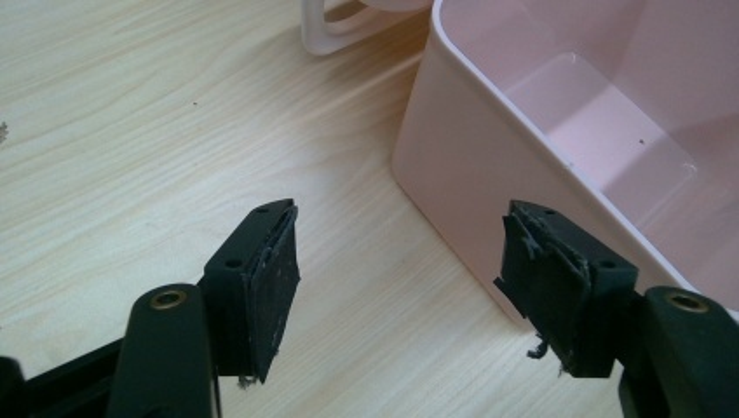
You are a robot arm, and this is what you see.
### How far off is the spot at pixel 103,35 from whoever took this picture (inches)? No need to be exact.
approx. 11 in

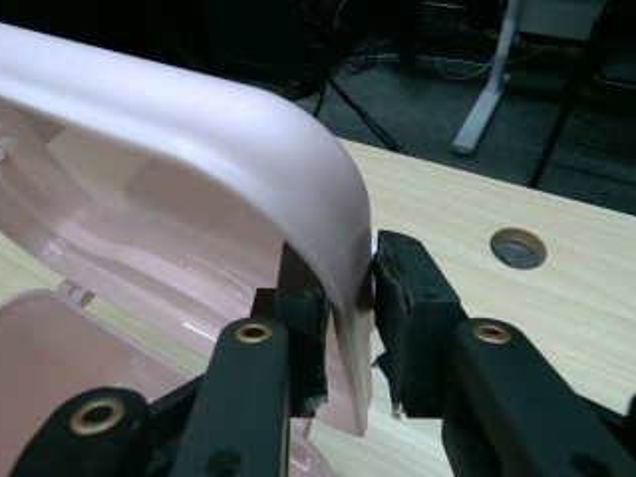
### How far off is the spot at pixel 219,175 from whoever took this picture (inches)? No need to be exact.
approx. 3 in

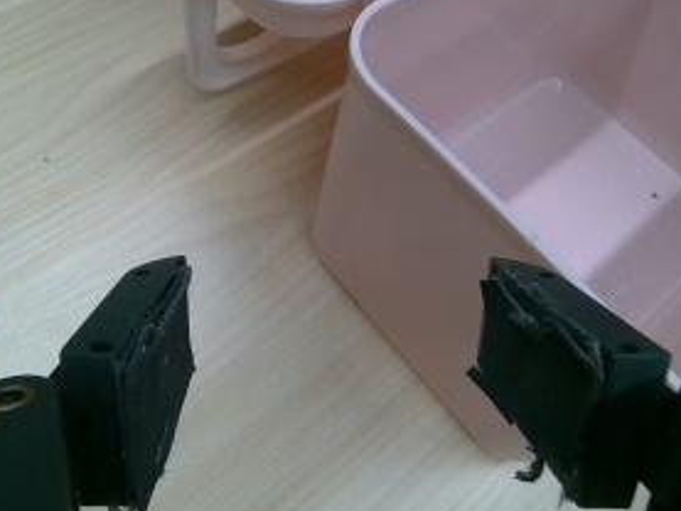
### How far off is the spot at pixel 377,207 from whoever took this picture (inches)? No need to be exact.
approx. 8 in

